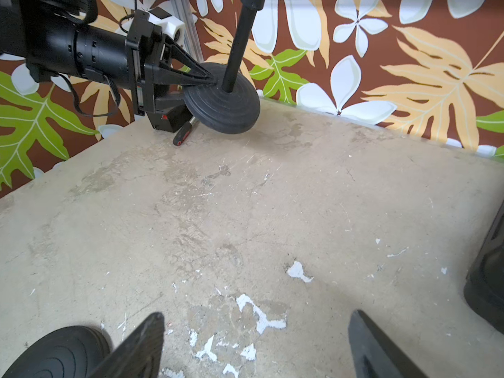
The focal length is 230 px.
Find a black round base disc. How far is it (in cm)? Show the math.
Pixel: (227, 112)
Opposite edges: (203, 85), (255, 121)
Size in pixels = √((255 - 203)² + (121 - 85)²) = 63 px
Real size ≈ 8.2 cm
Distance = focal length × real size / size in pixels = 230 × 8.2 / 63 = 29.9 cm
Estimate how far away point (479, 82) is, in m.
0.360
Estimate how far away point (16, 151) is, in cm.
50.4
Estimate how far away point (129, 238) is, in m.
0.358
